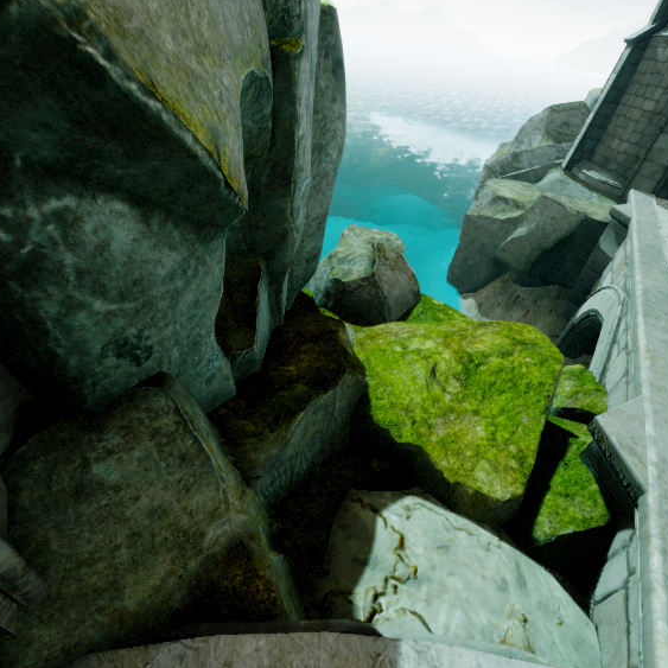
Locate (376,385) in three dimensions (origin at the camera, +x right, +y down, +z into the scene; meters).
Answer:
(0.54, 0.63, 4.67)

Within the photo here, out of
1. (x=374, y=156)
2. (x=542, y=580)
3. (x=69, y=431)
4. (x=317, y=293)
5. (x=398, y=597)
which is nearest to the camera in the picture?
(x=69, y=431)

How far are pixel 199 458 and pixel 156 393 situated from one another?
590 millimetres

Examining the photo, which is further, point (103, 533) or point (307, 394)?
point (307, 394)

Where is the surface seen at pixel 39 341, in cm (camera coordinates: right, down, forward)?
(-128, 3, 168)

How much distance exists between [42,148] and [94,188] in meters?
0.23

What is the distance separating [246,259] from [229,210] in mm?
1903

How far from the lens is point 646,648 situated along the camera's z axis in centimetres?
267

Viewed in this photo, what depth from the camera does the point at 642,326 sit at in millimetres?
5776

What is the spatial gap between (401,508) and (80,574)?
9.45 feet

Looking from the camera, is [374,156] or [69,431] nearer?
[69,431]

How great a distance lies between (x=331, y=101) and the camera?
17.3 feet

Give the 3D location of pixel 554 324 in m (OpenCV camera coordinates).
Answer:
(7.63, -0.33, 12.93)

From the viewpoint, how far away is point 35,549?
207cm

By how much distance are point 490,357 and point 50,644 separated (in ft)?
16.6

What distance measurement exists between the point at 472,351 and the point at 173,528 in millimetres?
4224

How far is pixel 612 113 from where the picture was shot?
1361 cm

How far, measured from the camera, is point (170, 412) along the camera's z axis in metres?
2.44

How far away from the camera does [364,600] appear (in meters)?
3.25

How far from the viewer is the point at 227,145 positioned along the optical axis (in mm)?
1836

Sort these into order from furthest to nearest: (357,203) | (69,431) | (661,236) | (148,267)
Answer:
(357,203)
(661,236)
(69,431)
(148,267)

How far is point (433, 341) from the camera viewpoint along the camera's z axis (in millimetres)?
5511

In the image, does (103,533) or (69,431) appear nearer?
(69,431)
